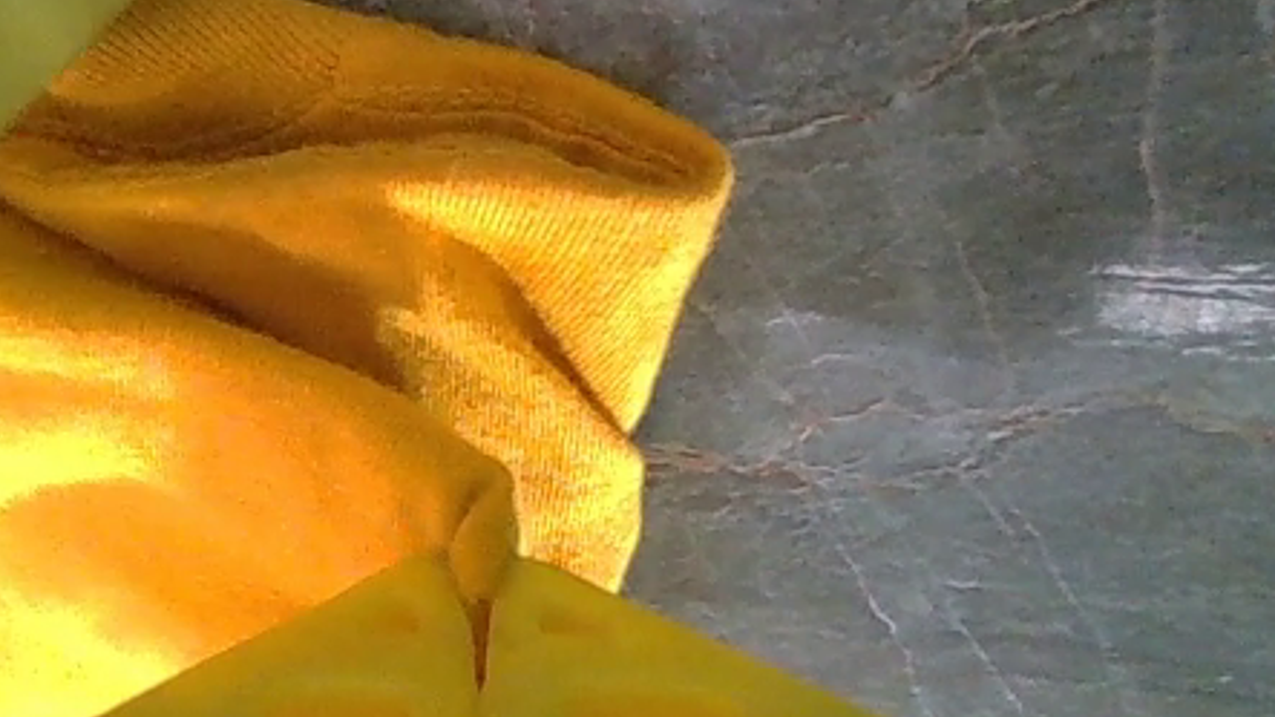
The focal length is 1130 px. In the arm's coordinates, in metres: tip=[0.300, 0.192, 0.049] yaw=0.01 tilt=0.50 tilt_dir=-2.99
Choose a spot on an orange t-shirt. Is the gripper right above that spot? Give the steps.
Orange t-shirt: pixel (136, 470)
Spot straight below the gripper: (602, 457)
Gap right in the image ≈ -0.047 m
Gap up in the image ≈ -0.010 m
Image right, in the arm's axes = (cos(yaw), sin(yaw)) = (cos(0.01), sin(0.01)) = (1.000, 0.010)
Image up, in the arm's axes = (-sin(yaw), cos(yaw)) = (-0.010, 1.000)
Move = gap right × image right + gap up × image up = -0.047 × (1.000, 0.010) + (-0.010) × (-0.010, 1.000) = (-0.047, -0.010) m
New position = tip + move = (0.300, 0.192) + (-0.047, -0.010) = (0.253, 0.182) m
Distance to move = √((-0.047)² + (-0.010)²) = 0.048 m
Lined up (within 0.02 m)? 0.048 ≥ 0.02, so no
